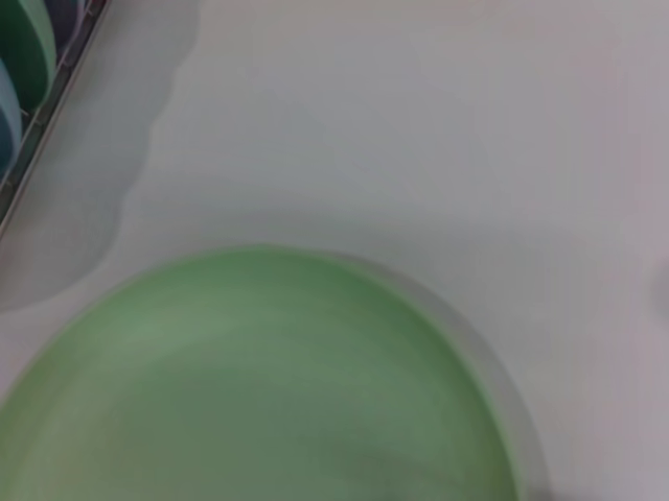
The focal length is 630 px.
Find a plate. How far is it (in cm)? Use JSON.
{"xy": [261, 397], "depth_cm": 25.9}
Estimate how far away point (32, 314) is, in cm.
29.4
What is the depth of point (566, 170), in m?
0.269
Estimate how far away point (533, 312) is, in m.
0.248
